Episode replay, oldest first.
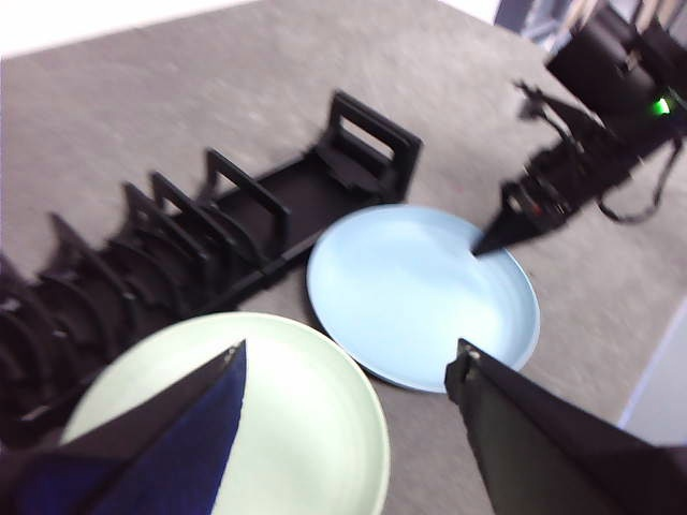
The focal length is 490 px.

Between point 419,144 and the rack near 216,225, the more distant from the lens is point 419,144.
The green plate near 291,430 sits 345mm from the camera.
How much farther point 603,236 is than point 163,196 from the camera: 133mm.
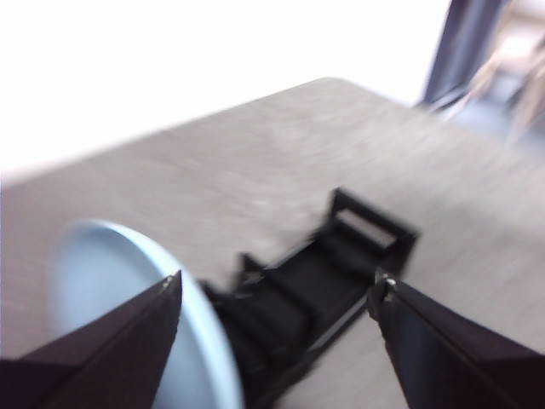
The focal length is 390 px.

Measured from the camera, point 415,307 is 102mm away.
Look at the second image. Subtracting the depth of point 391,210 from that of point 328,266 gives -109mm.
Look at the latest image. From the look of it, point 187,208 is 562mm from the camera.
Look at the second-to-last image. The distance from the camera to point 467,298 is 450mm.
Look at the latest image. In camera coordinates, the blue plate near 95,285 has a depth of 306mm.
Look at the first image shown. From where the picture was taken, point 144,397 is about 338mm away.
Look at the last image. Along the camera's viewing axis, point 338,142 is 740mm out.
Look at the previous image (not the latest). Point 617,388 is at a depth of 407mm.
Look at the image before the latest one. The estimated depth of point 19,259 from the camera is 419mm.
